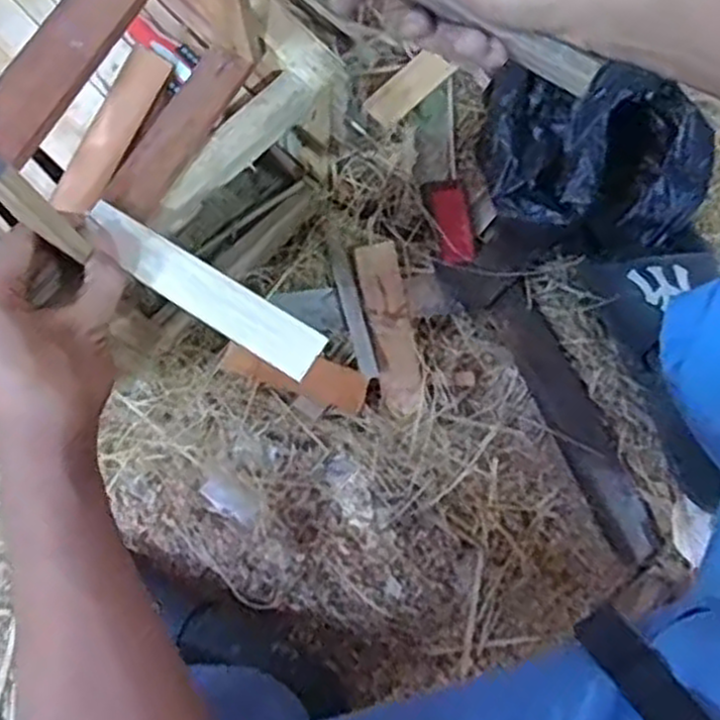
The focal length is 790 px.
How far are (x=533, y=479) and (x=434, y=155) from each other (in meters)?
0.307

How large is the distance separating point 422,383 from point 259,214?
205 mm

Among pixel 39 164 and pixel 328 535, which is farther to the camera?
pixel 328 535

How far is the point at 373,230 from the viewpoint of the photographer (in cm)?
71.9

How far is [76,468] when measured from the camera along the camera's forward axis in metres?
0.368

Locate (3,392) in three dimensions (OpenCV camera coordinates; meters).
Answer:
(-0.173, 0.015, 0.375)

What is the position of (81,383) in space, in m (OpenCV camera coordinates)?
(-0.137, 0.011, 0.385)

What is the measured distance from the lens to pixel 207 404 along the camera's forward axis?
72.3 cm

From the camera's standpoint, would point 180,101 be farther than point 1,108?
Yes

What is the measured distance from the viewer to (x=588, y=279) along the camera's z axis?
0.731m

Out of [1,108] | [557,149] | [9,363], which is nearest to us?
[1,108]

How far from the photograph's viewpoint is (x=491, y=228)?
0.742 meters

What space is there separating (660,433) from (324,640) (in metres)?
0.338

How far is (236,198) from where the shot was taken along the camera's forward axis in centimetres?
70.2

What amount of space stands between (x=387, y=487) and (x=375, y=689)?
0.521 ft

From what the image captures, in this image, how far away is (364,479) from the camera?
73.4 centimetres

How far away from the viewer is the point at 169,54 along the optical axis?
1.542ft

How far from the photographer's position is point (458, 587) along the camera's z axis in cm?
72.6

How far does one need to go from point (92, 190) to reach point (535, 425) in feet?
1.500

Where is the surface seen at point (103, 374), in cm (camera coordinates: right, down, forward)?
(-13.2, 0.7, 40.0)

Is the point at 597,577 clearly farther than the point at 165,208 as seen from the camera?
Yes

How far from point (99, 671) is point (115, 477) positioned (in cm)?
43.1

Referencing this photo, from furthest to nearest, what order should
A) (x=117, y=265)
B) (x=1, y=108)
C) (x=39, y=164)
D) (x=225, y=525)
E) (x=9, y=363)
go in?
(x=225, y=525)
(x=39, y=164)
(x=117, y=265)
(x=9, y=363)
(x=1, y=108)
